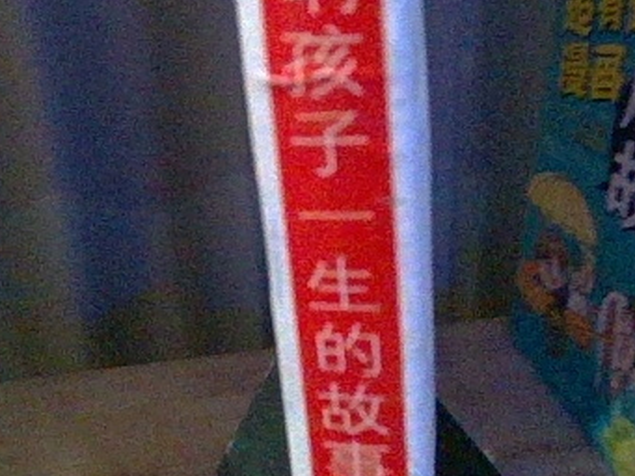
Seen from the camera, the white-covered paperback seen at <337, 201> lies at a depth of 6 cm.
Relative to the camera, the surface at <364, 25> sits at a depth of 5 cm.
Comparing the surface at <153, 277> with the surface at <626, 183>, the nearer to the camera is the surface at <626, 183>.
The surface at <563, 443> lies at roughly 40 cm from the camera.
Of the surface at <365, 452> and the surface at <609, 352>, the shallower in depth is the surface at <365, 452>.
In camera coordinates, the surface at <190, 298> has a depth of 59 cm.
